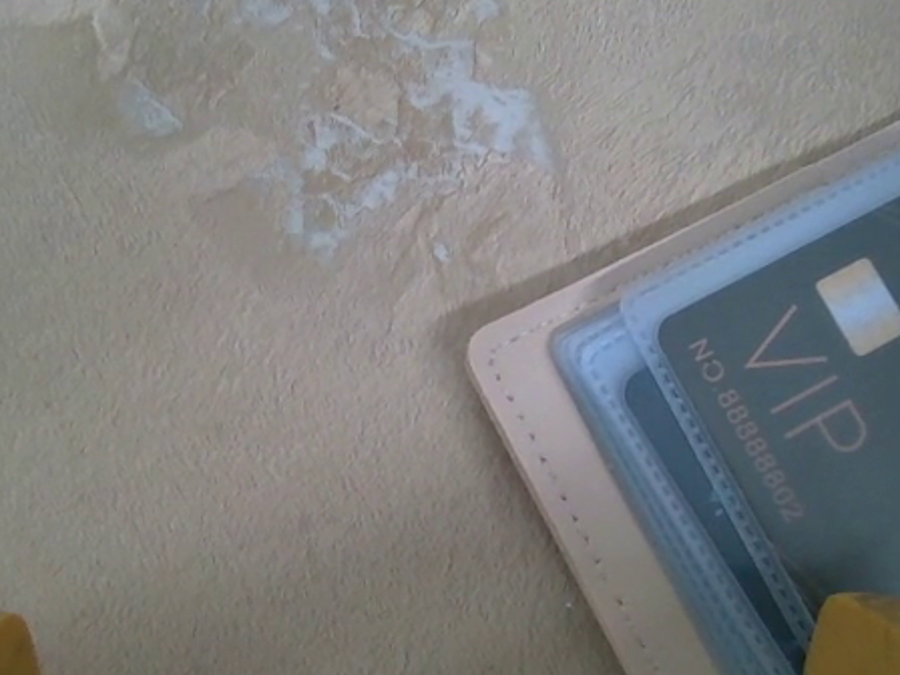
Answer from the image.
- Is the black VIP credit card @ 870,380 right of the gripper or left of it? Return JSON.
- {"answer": "right"}
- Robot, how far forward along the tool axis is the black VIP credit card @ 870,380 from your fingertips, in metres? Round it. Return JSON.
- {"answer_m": 0.02}
